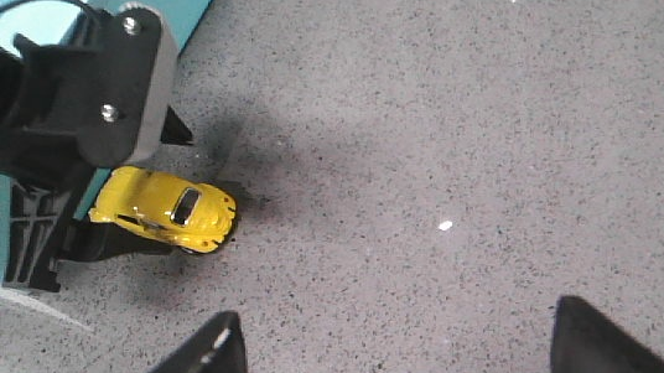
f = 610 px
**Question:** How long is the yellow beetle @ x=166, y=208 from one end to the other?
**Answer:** 97 millimeters.

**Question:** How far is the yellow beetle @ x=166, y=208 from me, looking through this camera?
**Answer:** 395 millimeters.

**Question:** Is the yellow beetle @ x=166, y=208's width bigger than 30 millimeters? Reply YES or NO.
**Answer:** YES.

